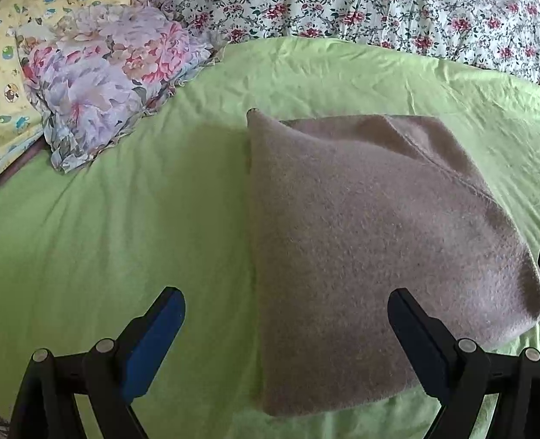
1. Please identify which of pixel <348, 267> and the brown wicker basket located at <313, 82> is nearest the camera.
not in the image
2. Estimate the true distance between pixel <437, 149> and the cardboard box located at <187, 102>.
not in this picture
3. From the camera's point of view, is pixel <481, 144> more than 0.71 m away?
no
4. Find the distance between pixel <411, 80> and the camera.
~0.407 m
5. Find a frilled floral pillow and give the pixel.
<111, 77>
6. Point to a lime-green bed sheet, then give the depth in m.
<98, 228>, 0.250 m
